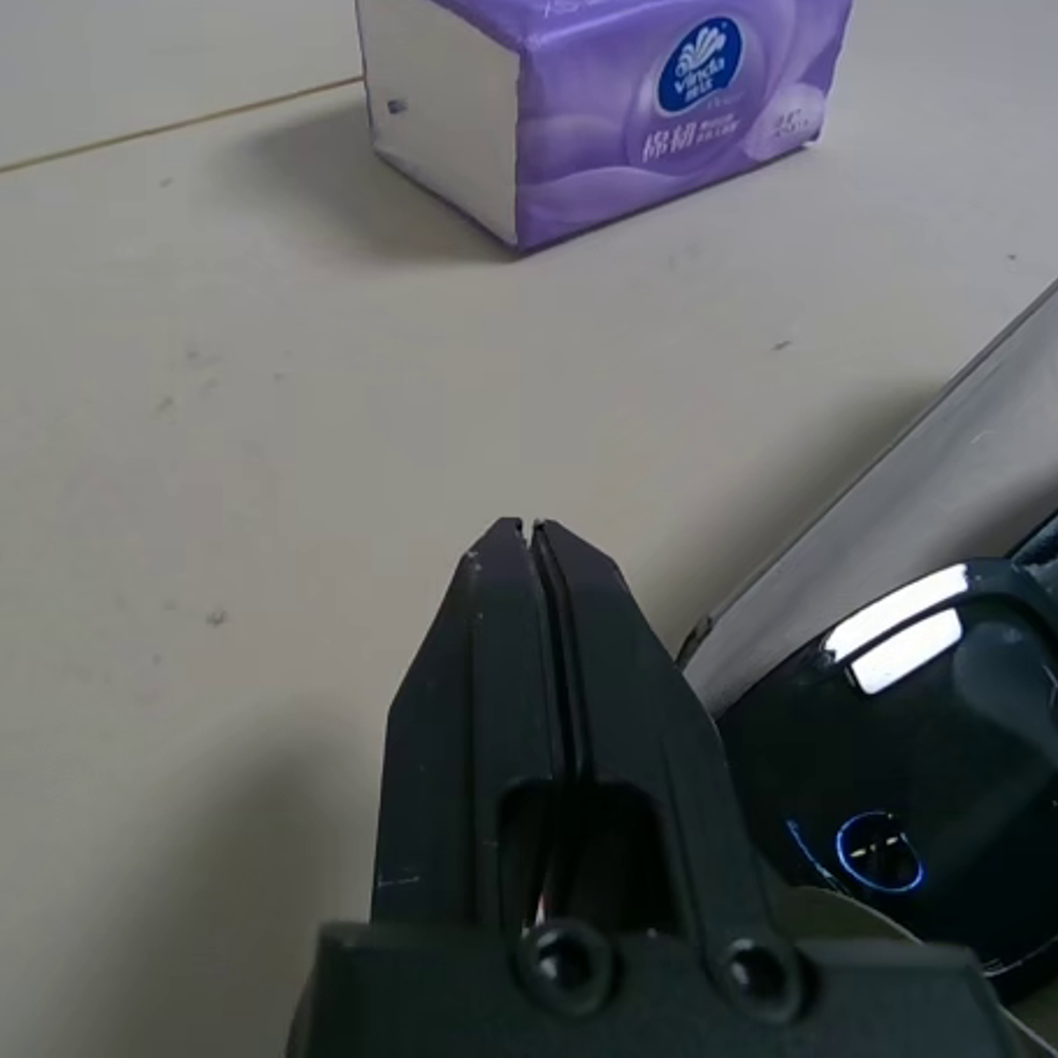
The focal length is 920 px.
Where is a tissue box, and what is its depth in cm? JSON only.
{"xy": [592, 89], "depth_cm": 23.8}
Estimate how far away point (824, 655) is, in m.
0.138
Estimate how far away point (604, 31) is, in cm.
23.0
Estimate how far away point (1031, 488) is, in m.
0.195
